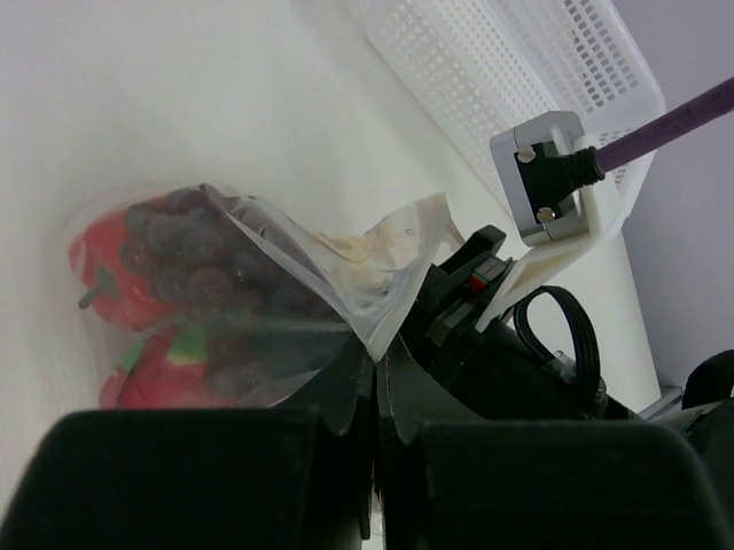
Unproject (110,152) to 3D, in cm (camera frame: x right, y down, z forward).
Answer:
(-18.6, -8.7, 31.5)

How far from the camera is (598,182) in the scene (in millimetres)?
138

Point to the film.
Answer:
(276,245)

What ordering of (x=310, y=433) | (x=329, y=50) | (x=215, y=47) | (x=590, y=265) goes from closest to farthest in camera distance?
(x=310, y=433)
(x=215, y=47)
(x=329, y=50)
(x=590, y=265)

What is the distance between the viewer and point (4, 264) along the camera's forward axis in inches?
10.82

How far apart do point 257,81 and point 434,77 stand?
161 millimetres

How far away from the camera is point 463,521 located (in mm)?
30

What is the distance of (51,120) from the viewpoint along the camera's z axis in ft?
0.979

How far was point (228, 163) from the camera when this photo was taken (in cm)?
35.8

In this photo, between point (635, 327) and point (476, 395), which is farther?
point (635, 327)

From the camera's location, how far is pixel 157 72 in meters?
0.339

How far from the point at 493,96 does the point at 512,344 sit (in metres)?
0.271

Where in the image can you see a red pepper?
(98, 258)

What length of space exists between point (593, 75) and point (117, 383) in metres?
0.604

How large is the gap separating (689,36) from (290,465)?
2.434 ft

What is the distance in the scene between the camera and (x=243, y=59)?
1.239 feet

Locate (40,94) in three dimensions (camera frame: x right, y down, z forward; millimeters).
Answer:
(-223, -122, 298)

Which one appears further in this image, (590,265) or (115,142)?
(590,265)

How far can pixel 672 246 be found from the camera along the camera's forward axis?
2.050 ft
